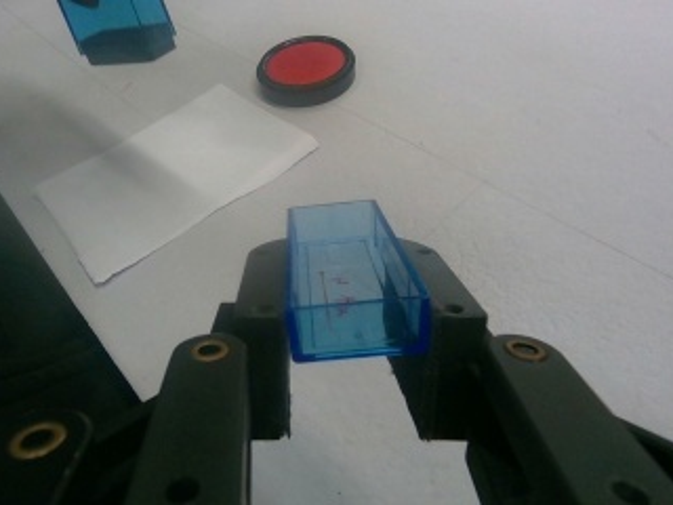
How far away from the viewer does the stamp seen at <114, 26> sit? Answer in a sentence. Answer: The depth is 0.207 m.
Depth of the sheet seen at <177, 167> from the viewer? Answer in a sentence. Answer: Its depth is about 0.280 m.
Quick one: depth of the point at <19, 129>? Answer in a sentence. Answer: It's about 0.321 m away.
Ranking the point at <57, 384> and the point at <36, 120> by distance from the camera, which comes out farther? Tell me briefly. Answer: The point at <36, 120>.
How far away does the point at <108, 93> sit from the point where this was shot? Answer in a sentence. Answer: I'd say 0.338 m.
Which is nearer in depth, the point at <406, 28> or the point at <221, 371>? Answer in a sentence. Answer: That's the point at <221, 371>.
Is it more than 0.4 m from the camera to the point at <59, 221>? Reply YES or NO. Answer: NO
